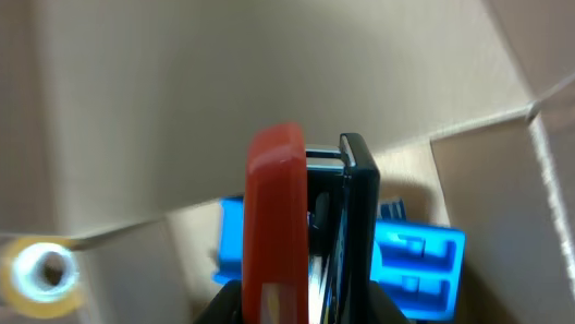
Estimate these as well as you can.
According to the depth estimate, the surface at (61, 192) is 9.0 in from the camera.
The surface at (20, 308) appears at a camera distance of 9.0 in.
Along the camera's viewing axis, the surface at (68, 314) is 9.0 in out.
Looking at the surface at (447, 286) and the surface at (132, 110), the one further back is the surface at (132, 110).
